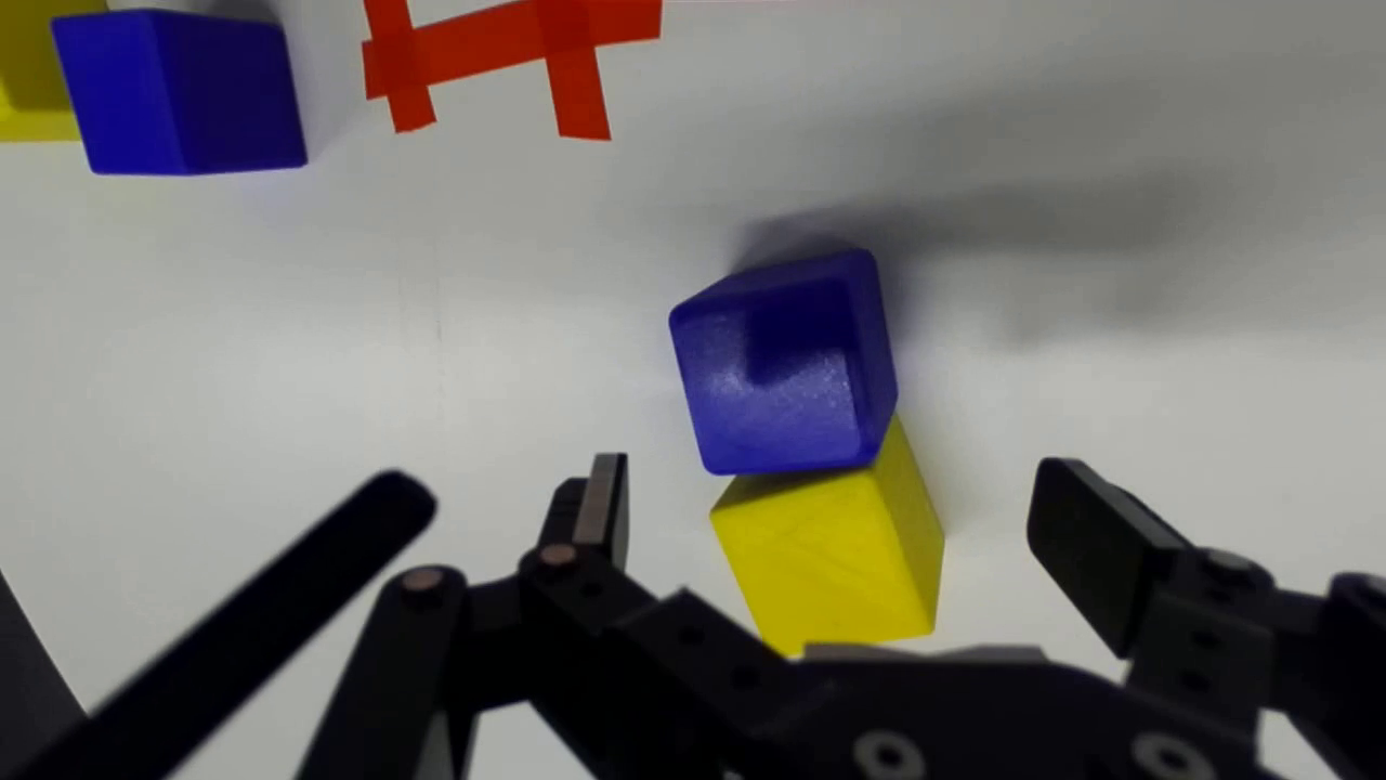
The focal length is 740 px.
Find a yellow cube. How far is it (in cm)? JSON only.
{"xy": [829, 564], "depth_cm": 20.1}
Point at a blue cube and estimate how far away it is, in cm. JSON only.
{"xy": [775, 378], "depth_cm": 18.7}
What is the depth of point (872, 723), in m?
0.07
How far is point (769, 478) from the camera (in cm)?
21.2
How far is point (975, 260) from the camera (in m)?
0.21
